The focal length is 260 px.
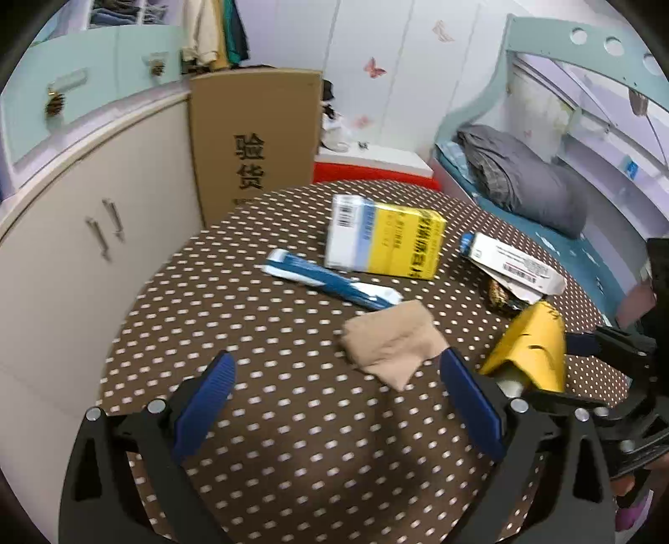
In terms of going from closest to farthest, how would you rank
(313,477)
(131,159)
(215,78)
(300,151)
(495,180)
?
1. (313,477)
2. (131,159)
3. (215,78)
4. (300,151)
5. (495,180)

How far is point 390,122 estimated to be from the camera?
134.1 cm

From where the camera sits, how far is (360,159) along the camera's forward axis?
1.23 meters

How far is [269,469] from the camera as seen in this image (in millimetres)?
106

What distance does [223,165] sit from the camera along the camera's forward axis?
0.80m

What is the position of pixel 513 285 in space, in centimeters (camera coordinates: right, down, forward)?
(16.3, 0.5, 19.8)

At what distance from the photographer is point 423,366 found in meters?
0.16

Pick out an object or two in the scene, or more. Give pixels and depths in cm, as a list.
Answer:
- red-and-white chest (375,168): 124.9 cm
- beige cloth (393,338): 15.2 cm
- white-blue box (509,263): 19.4 cm
- blue-white tube (330,283): 18.4 cm
- tall cardboard box (254,137): 74.0 cm
- yellow-white box (384,243): 20.3 cm

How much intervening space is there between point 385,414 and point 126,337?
0.18 metres

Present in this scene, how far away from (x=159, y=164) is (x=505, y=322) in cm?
85.5

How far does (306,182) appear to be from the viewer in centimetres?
91.6

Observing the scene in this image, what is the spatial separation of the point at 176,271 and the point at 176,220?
730mm

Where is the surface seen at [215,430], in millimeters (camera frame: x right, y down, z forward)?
(-68, 84, 114)

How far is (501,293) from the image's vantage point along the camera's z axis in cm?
20.0

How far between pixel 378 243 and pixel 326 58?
1446 mm

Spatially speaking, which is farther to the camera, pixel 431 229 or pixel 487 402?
pixel 431 229

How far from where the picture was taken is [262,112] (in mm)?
677

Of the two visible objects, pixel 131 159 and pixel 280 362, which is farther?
pixel 131 159
